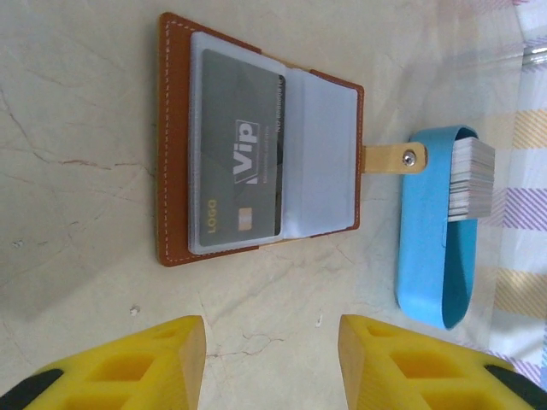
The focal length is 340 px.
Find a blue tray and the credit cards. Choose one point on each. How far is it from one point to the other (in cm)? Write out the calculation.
Blue tray: pixel (423, 239), depth ≈ 29.2 cm
Credit cards: pixel (470, 179), depth ≈ 27.3 cm
Difference in the image plane ≈ 5.9 cm
Depth difference = 29.2 − 27.3 = 1.9 cm
Distance = √(difference in the image plane² + depth difference²) = √(5.9² + 1.9²) = 6.2 cm
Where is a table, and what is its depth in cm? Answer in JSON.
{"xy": [77, 111], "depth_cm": 12.0}
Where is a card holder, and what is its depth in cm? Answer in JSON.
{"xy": [318, 154], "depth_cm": 20.5}
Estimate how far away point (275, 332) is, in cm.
20.3
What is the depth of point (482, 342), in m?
0.622
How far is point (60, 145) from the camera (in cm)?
11.7
